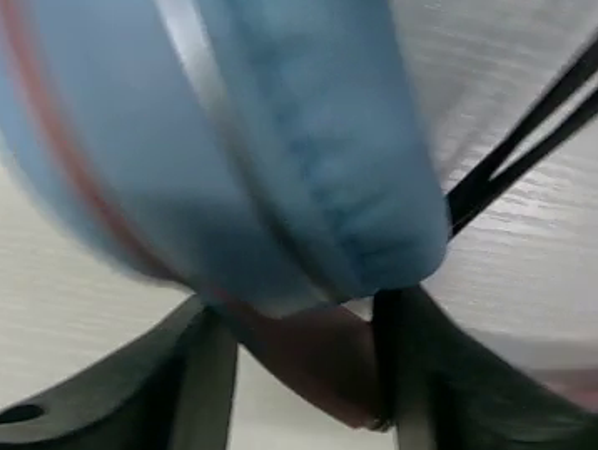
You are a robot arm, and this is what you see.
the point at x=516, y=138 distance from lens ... 5.9 inches.
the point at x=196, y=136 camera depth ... 3.6 inches.
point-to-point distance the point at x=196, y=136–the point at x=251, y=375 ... 4.2 inches.
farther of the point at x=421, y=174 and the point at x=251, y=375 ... The point at x=251, y=375.
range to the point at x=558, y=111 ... 5.7 inches.
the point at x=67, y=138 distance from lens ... 3.8 inches.
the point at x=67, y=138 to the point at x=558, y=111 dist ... 4.1 inches.
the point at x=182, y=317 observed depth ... 4.5 inches.
